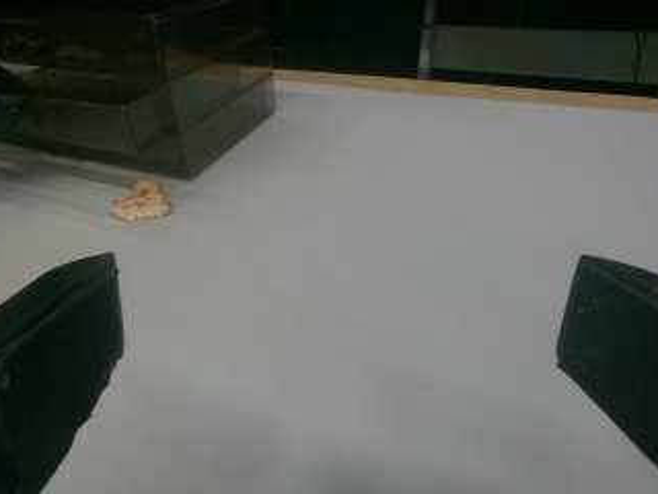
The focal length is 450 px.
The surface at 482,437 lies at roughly 0.164 m from the camera.
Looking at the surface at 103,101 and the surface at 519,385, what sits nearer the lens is the surface at 519,385.
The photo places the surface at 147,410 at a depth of 0.170 m.
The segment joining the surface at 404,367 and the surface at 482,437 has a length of 0.038 m.
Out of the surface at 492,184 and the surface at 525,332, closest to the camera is the surface at 525,332.
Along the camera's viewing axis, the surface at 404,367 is 0.187 m out.
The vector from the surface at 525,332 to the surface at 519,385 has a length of 0.029 m.
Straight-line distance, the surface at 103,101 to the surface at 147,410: 0.219 m.
